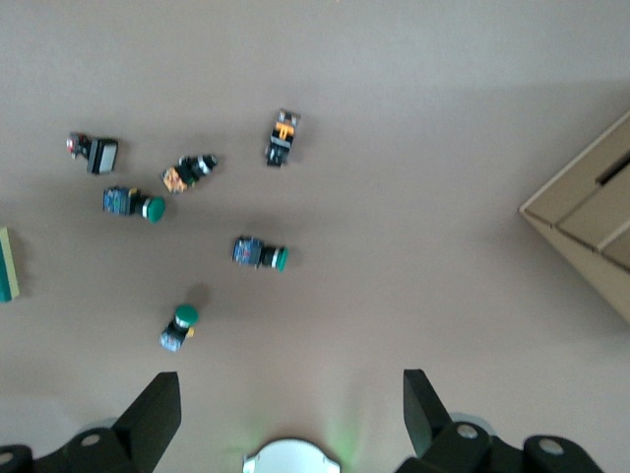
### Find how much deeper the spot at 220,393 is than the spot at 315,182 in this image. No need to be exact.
About 0.14 metres.

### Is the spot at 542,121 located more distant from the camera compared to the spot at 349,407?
No.

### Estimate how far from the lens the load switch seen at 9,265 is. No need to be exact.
About 0.61 metres.

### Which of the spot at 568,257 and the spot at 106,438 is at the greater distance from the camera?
The spot at 568,257.

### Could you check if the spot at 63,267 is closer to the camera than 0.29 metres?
No.

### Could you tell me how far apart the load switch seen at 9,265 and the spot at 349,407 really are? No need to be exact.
About 0.62 metres.

